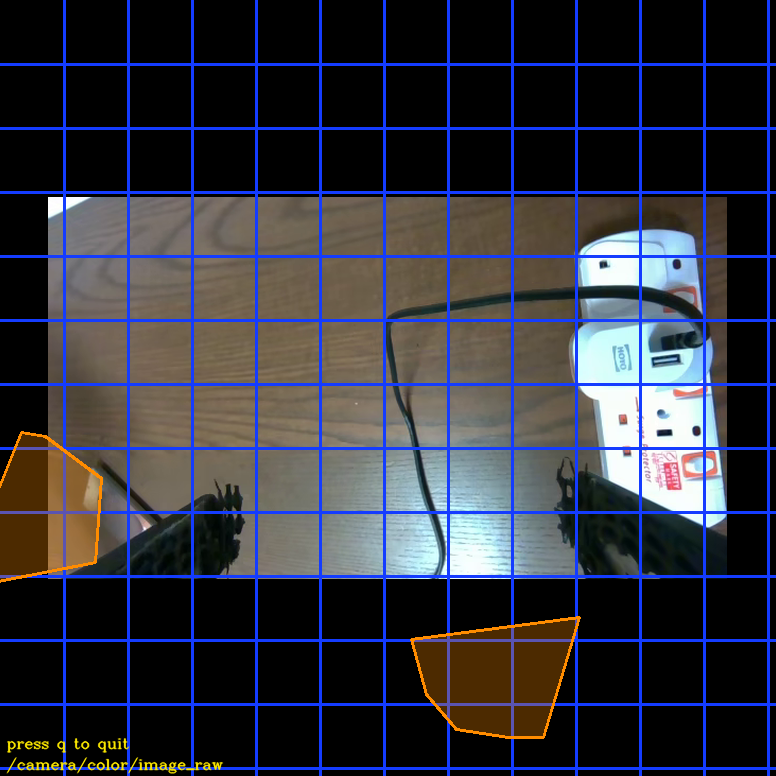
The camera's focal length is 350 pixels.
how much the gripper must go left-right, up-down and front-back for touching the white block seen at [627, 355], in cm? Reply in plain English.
To get to the white block seen at [627, 355]: 14.5 cm to the right, 0.3 cm up and 12.2 cm forward.

